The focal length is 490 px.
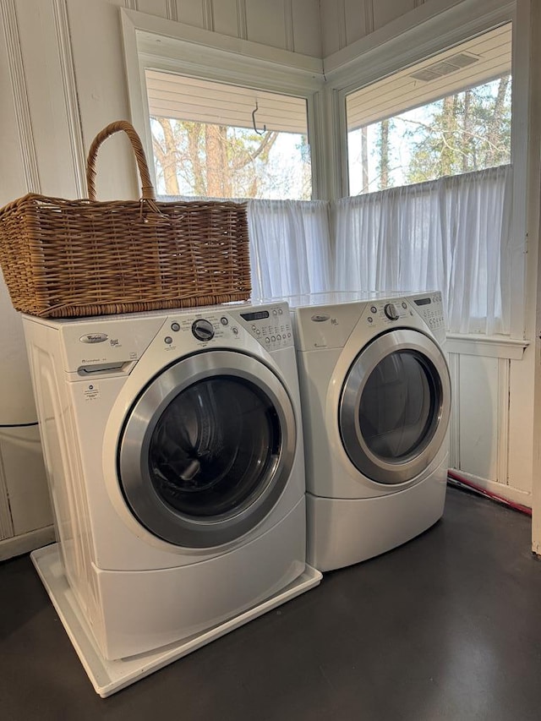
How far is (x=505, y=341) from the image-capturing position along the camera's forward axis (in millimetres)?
1998

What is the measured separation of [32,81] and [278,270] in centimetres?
128

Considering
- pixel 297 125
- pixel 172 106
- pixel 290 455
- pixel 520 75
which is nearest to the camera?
pixel 290 455

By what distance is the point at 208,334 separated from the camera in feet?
4.33

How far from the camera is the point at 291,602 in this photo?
5.18ft

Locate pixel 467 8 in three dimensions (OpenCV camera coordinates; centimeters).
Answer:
(79, -141, 197)

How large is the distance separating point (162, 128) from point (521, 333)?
178cm

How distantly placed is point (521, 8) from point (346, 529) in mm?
1993

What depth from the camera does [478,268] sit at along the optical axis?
6.84 ft

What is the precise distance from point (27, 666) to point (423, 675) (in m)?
1.08

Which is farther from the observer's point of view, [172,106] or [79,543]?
[172,106]

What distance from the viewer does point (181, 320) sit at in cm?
129

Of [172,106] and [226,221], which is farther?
[172,106]

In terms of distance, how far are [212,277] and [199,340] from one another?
322 mm

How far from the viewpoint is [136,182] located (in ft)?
6.82

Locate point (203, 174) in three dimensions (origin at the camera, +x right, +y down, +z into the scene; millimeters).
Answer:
(-318, -880, 2334)

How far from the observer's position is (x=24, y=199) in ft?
4.09

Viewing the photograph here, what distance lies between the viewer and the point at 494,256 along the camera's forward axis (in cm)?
201

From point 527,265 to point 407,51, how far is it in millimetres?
1166

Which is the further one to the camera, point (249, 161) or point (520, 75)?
point (249, 161)

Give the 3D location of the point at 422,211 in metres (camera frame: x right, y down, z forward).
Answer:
(0.69, -0.68, 2.26)

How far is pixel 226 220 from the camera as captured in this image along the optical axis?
154cm

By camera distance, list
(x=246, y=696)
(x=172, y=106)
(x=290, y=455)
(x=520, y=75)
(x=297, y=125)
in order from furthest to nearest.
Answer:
(x=297, y=125), (x=172, y=106), (x=520, y=75), (x=290, y=455), (x=246, y=696)
